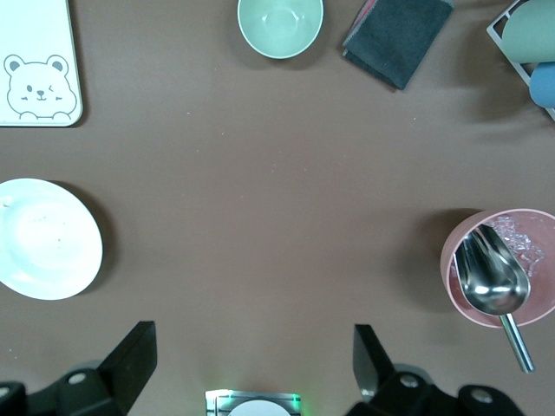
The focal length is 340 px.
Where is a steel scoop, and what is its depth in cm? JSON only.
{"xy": [499, 277], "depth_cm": 53.2}
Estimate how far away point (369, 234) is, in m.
0.597
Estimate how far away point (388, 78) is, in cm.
51.6
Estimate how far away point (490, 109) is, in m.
0.540
